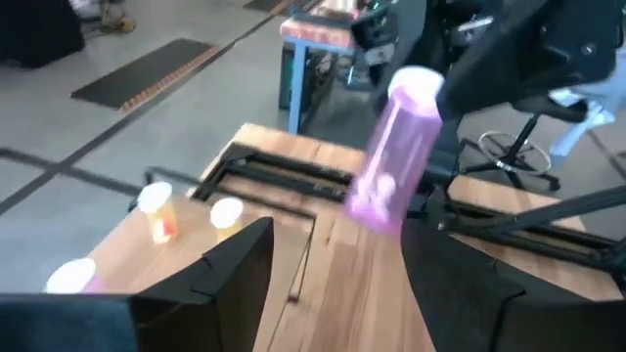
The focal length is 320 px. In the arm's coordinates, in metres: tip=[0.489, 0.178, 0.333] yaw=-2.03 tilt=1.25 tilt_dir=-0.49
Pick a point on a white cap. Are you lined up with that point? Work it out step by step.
White cap: at (155, 195)
Going straight down, the gripper lands: below the picture
Error right in the picture ≈ -0.148 m
Error up in the picture ≈ 0.146 m
Picture right, in the arm's axes = (cos(yaw), sin(yaw)) = (cos(-2.03), sin(-2.03)) = (-0.443, -0.896)
Picture up, in the arm's axes = (-sin(yaw), cos(yaw)) = (0.896, -0.443)
Move = error right * picture right + error up * picture up = -0.148 * (-0.443, -0.896) + 0.146 * (0.896, -0.443) = (0.196, 0.068) m
Target = tip + move = (0.489, 0.178) + (0.196, 0.068) = (0.685, 0.246) m
Distance to move = sqrt(0.196^2 + 0.068^2) = 0.207 m
Lined up (within 0.02 m)? 0.207 >= 0.02, so no
